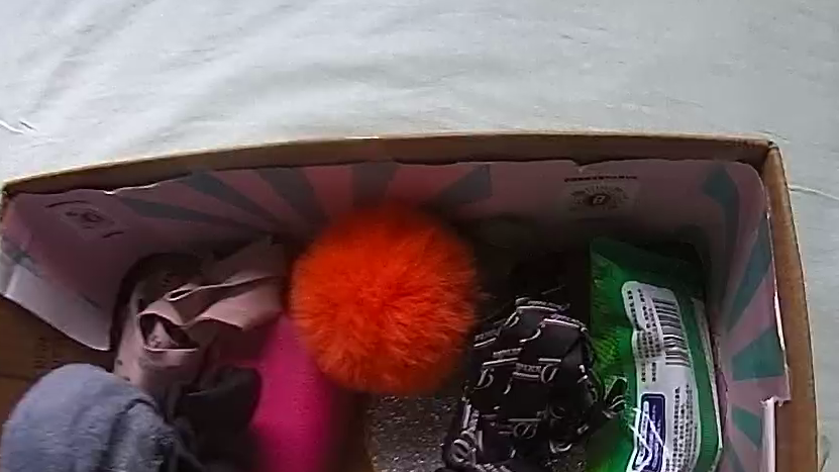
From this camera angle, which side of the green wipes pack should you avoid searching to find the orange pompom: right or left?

Right

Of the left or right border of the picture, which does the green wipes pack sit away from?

Left

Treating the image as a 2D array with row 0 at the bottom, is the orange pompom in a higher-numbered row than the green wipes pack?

Yes

